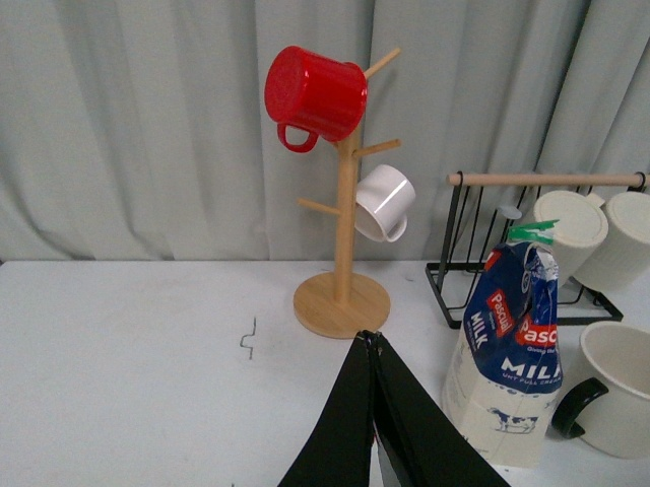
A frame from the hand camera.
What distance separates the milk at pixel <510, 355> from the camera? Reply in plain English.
276 mm.
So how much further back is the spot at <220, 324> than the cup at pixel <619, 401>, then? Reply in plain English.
Roughly 177 mm.
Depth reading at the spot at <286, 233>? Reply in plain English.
I'd say 581 mm.
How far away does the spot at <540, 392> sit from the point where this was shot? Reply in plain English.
The depth is 284 mm.
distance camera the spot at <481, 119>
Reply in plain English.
Approximately 500 mm.
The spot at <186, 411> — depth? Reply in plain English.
That's 400 mm.
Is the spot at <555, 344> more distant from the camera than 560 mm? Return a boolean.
false
